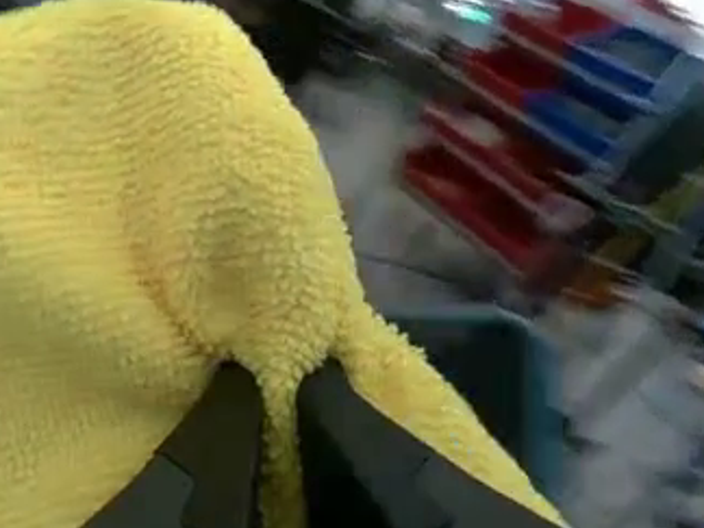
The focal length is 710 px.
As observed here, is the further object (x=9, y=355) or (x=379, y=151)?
(x=379, y=151)

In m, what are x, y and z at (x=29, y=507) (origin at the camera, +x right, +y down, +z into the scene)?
(-0.048, 0.037, 0.098)

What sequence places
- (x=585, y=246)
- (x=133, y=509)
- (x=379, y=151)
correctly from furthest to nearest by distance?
(x=379, y=151) > (x=585, y=246) > (x=133, y=509)

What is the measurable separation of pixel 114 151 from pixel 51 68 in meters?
0.016

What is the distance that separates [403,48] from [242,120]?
4013 millimetres

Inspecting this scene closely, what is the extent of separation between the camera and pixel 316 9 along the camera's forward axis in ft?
12.752

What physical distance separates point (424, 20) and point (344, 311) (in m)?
4.086

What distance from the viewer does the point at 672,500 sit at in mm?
2221

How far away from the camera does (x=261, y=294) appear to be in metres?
0.097

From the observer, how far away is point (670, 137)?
2.542 m

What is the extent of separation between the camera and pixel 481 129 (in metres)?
3.238

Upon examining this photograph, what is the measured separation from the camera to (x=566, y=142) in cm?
296.7

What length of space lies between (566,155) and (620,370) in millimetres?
856

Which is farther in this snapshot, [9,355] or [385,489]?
[9,355]

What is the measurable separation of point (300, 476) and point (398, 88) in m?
3.941

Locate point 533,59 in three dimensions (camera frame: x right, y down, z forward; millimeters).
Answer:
(765, -889, 3290)

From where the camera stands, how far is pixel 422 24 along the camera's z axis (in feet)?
12.958

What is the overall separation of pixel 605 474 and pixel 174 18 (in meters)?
2.603

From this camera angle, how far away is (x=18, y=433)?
0.326 feet

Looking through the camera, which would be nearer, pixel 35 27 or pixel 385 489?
pixel 385 489

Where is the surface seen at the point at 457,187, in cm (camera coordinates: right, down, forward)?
(44.2, -33.4, 325.8)

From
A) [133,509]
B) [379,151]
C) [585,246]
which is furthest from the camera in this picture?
[379,151]

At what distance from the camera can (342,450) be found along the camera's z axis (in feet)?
0.247
